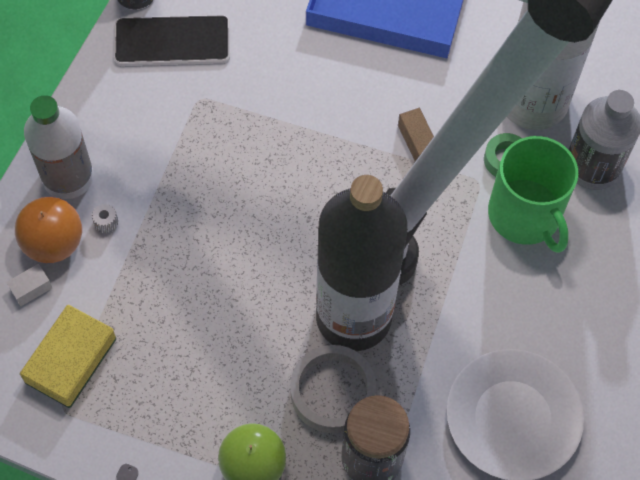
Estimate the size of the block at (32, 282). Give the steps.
Physical size ≈ 4.1 cm
Edges: (13, 294), (45, 275)
Size in pixels = √((45 − 13)² + (294 − 275)²) = 37 px
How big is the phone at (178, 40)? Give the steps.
Physical size ≈ 14.5 cm
Edges: (114, 42), (229, 39)
Size in pixels = √((229 − 114)² + (42 − 39)²) = 115 px
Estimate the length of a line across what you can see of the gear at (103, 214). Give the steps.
Physical size ≈ 3.4 cm
Edges: (100, 205), (109, 232)
Size in pixels = √((109 − 100)² + (232 − 205)²) = 28 px
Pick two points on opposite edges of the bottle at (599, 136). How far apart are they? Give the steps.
Physical size ≈ 6.7 cm
Edges: (577, 127), (631, 150)
Size in pixels = √((631 − 577)² + (150 − 127)²) = 59 px
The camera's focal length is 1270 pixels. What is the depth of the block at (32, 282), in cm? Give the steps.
Depth = focal length × physical size ÷ size in pixels = 1270 × 4.1 ÷ 37 = 140.7 cm
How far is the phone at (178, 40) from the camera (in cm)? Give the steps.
Depth = focal length × physical size ÷ size in pixels = 1270 × 14.5 ÷ 115 = 160.1 cm
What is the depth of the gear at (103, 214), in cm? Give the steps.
Depth = focal length × physical size ÷ size in pixels = 1270 × 3.4 ÷ 28 = 154.2 cm
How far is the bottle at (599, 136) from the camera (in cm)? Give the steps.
Depth = focal length × physical size ÷ size in pixels = 1270 × 6.7 ÷ 59 = 144.2 cm
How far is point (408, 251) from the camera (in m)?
1.450
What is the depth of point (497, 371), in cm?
141.5
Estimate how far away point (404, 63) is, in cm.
160.2
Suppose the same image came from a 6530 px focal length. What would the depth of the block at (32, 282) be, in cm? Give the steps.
Depth = focal length × physical size ÷ size in pixels = 6530 × 4.1 ÷ 37 = 723.6 cm
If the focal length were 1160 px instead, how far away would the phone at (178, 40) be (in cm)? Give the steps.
Depth = focal length × physical size ÷ size in pixels = 1160 × 14.5 ÷ 115 = 146.3 cm
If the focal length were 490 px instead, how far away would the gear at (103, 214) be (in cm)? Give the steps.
Depth = focal length × physical size ÷ size in pixels = 490 × 3.4 ÷ 28 = 59.5 cm
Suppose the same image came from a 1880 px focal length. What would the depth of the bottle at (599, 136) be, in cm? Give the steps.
Depth = focal length × physical size ÷ size in pixels = 1880 × 6.7 ÷ 59 = 213.5 cm
